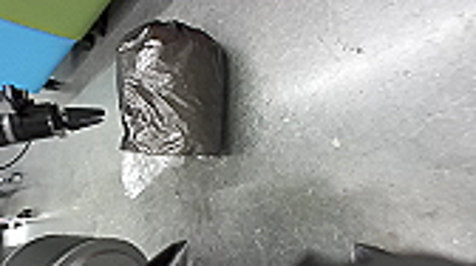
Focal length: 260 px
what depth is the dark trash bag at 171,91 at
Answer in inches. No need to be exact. 21 inches from the camera.
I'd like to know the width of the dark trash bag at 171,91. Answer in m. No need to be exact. Maybe 0.23 metres.
